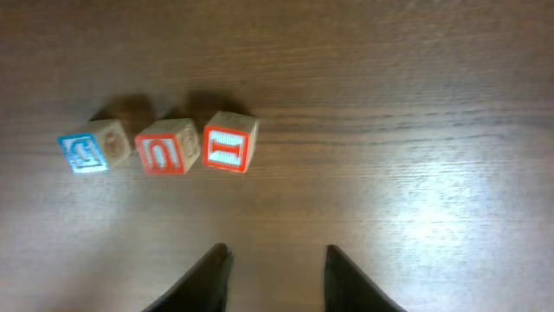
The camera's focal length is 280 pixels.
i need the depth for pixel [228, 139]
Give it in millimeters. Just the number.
180
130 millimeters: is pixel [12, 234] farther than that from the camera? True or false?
True
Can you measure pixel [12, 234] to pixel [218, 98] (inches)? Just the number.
11.0
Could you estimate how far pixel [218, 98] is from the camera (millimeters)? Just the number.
200
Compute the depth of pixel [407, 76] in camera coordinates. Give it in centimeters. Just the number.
18.0
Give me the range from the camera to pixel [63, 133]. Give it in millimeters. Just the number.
228
